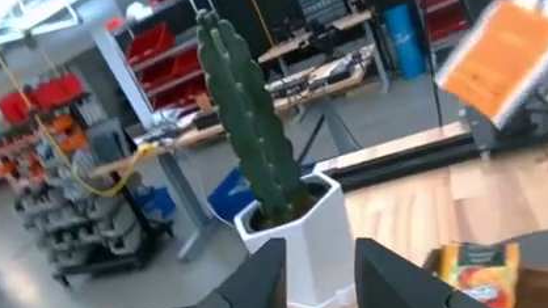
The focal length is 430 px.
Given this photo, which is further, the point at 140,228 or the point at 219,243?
the point at 140,228

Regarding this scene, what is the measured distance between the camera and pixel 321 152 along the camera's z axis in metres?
3.441

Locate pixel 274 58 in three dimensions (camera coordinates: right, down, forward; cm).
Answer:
(0.9, -102.7, 468.8)

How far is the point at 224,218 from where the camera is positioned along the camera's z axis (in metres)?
3.050

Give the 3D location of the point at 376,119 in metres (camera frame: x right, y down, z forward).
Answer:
(0.900, -0.293, 3.728)

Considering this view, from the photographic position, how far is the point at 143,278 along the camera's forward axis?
2.874 m

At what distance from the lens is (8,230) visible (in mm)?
5081

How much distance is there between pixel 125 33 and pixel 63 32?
2.402ft

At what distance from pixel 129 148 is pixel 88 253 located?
1.070 metres

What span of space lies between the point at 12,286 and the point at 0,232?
148.5cm

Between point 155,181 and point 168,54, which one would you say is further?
point 168,54

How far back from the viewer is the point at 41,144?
2774 millimetres

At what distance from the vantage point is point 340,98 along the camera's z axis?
491.0 centimetres

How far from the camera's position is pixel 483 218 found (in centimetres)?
54.9

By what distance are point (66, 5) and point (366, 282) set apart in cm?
590.5

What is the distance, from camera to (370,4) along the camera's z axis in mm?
4413

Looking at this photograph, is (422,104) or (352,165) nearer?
(352,165)

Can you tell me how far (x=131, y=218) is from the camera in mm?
3076

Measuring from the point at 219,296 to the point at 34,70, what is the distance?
6.035 meters

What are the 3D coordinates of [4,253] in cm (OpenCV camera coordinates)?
(-305.1, 113.1, 476.6)

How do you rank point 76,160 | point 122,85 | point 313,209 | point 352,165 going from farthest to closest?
point 122,85 → point 76,160 → point 352,165 → point 313,209

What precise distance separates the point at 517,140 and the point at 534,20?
0.430m

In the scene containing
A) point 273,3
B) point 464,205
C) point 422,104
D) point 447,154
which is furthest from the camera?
point 273,3
